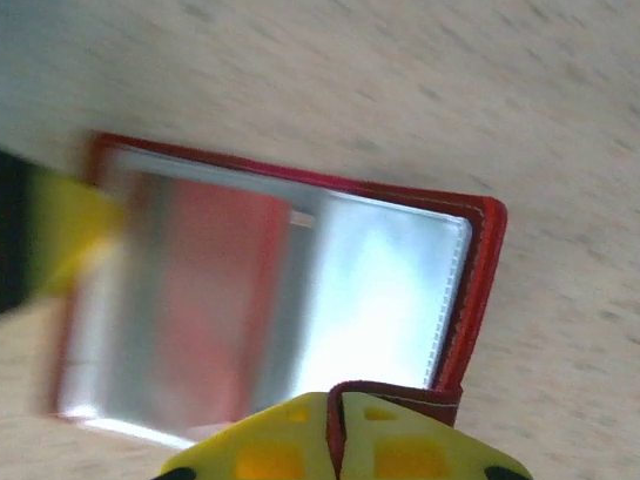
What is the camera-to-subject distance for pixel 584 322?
14.7cm

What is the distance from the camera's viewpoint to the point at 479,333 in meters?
0.151

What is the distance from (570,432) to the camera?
15.0 centimetres

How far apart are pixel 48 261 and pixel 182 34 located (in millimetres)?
86

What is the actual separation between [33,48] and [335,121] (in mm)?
110

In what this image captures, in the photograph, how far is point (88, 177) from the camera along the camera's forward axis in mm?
164

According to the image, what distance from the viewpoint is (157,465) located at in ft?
0.561

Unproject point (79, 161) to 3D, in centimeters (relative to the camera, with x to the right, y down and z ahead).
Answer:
(-8.5, -2.8, 16.4)

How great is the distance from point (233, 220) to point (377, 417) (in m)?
0.096

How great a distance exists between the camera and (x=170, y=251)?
0.534 ft

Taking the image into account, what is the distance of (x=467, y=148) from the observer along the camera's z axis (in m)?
0.147

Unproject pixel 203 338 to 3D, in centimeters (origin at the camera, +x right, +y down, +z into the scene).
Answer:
(-4.1, 3.5, 16.4)

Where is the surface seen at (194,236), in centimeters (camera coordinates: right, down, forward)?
(-4.4, -0.1, 16.1)

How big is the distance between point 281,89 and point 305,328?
0.080 m

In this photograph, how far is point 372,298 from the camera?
0.153 meters

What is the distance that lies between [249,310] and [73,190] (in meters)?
0.067

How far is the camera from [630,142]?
14.0 centimetres
